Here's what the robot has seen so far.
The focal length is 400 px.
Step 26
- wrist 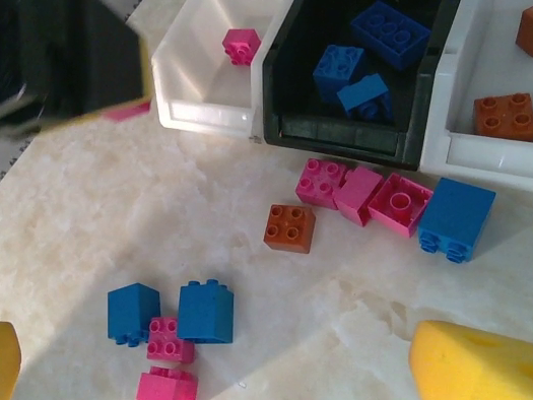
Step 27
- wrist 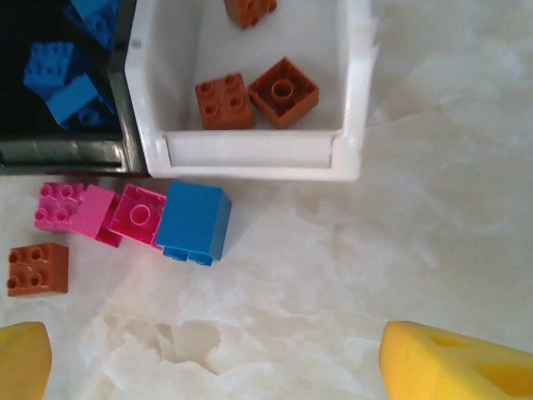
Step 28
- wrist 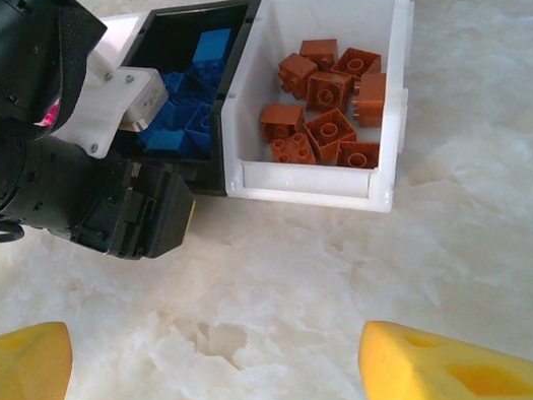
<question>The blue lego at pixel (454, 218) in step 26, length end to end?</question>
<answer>4.6cm</answer>
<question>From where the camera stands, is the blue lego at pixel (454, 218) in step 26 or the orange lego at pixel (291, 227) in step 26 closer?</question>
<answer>the blue lego</answer>
